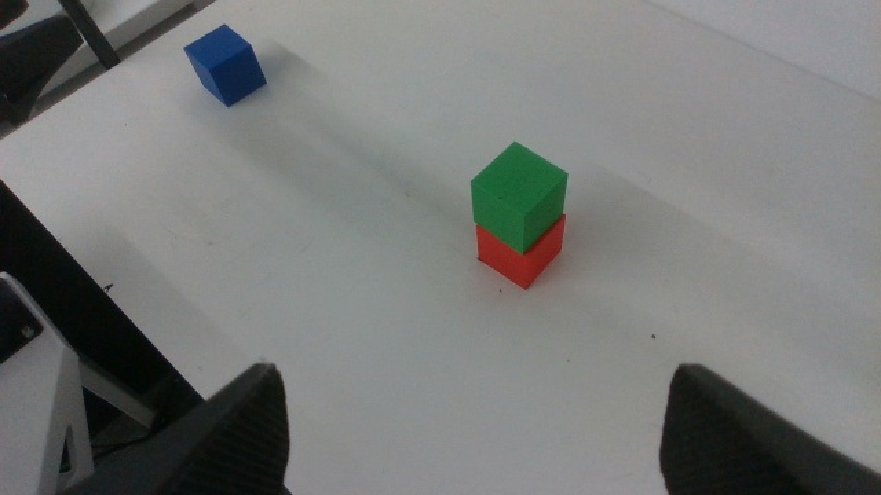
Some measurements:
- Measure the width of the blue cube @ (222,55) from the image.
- 59 mm.
